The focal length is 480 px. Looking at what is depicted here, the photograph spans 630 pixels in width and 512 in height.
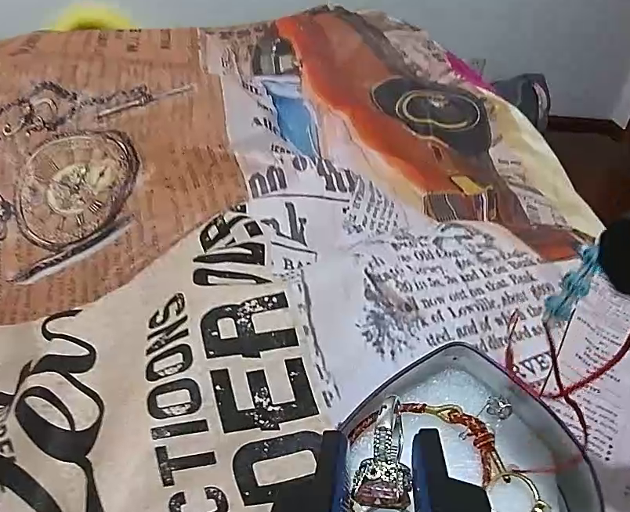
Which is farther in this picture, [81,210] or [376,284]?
[81,210]

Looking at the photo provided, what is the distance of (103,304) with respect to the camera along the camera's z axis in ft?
0.84

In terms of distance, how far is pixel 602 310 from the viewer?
9.24 inches

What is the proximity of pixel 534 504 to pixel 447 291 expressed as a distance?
12.2 cm

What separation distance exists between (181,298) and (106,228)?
0.20m

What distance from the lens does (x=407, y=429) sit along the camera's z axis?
164mm

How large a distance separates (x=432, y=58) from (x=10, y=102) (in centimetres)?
53.0

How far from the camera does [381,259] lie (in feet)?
0.81

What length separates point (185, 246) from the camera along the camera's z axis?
33.2cm

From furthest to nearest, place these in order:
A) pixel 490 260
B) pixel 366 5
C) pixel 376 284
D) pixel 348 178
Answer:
pixel 366 5 → pixel 348 178 → pixel 490 260 → pixel 376 284

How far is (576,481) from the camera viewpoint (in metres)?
0.14

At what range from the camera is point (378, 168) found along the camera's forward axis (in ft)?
1.58

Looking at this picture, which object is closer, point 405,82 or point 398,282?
point 398,282

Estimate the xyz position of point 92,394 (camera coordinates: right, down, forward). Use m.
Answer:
(-0.112, 0.063, 0.213)

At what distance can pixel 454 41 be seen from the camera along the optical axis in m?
1.43

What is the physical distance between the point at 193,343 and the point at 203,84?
36.9 centimetres

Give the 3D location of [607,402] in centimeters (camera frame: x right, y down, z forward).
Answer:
(13.8, 6.7, 19.0)
